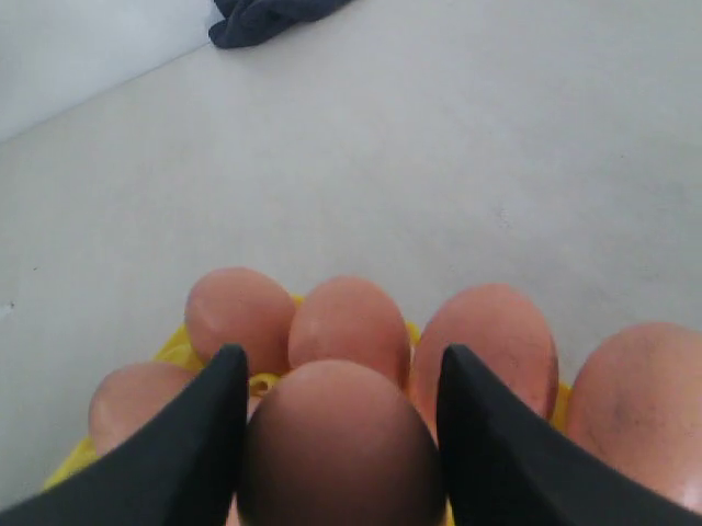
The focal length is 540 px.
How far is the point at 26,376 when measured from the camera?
0.327 metres

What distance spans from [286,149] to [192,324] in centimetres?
25.0

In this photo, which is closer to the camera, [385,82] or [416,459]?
[416,459]

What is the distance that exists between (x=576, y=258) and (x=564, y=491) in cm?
20.5

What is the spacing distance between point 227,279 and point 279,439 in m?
0.121

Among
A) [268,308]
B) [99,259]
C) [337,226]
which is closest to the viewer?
[268,308]

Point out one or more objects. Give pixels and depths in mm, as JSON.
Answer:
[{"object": "held egg", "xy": [341, 444], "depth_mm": 96}]

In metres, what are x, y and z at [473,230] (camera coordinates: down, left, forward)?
(-0.012, -0.068, 0.290)

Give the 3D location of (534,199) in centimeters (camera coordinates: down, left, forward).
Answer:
(-2.9, -10.2, 29.3)

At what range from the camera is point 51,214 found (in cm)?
49.2

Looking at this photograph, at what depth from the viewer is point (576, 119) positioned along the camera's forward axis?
335 millimetres

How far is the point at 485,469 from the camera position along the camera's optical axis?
3.56 inches

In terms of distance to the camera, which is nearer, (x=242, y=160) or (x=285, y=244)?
(x=285, y=244)

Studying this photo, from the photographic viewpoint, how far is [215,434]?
0.303 ft

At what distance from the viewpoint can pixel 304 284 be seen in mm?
303

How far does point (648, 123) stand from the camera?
0.311 metres

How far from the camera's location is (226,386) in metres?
0.098

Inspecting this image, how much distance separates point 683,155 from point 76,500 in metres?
0.310
